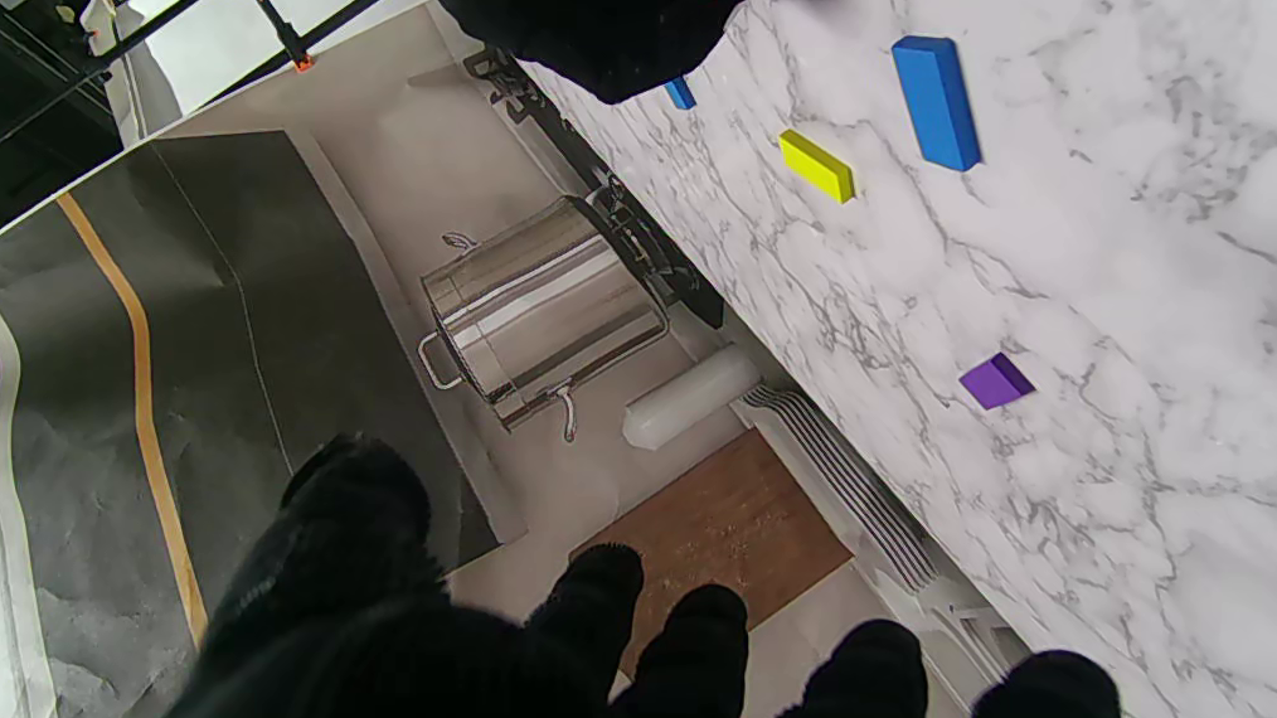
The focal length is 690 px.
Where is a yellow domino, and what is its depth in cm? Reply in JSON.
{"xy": [815, 166], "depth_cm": 32.1}
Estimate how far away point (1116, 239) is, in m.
0.194
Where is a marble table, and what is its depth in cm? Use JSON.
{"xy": [1174, 262], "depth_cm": 18.0}
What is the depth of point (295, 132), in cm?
106.4
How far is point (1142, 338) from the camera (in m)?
0.211
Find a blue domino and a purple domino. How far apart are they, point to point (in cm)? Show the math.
Blue domino: at (936, 100), depth ~ 21.3 cm
Purple domino: at (998, 382), depth ~ 30.3 cm
Offset across the image ~ 11.5 cm
Depth offset = 30.3 - 21.3 = 9.0 cm
Distance = sqrt(offset across the image**2 + depth offset**2) = sqrt(11.5**2 + 9.0**2) = 14.6 cm
